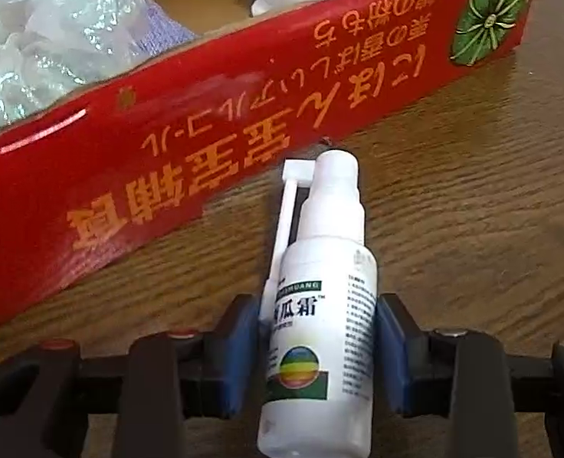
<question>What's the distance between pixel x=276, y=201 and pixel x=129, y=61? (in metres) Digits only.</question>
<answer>0.080</answer>
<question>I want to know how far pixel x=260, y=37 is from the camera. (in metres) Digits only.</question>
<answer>0.166</answer>
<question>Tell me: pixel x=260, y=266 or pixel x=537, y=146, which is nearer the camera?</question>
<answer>pixel x=260, y=266</answer>
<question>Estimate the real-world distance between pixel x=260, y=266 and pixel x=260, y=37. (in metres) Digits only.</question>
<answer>0.076</answer>
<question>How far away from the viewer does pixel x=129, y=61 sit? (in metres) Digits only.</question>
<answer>0.215</answer>
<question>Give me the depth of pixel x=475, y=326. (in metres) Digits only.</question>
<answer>0.177</answer>
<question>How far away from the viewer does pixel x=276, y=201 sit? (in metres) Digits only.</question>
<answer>0.214</answer>
